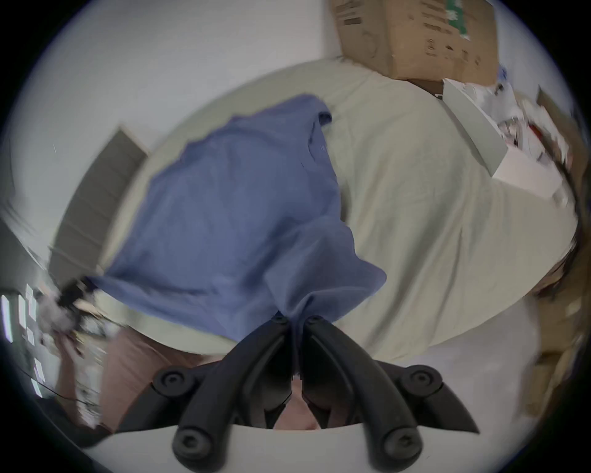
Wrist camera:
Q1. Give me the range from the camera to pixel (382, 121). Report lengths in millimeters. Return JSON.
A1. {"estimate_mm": 241}

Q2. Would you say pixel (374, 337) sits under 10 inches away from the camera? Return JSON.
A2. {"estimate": true}

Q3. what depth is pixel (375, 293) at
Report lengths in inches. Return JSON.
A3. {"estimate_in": 5.9}

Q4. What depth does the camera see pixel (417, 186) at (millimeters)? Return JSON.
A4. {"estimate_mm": 174}

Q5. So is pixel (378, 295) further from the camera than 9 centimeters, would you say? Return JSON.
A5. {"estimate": true}

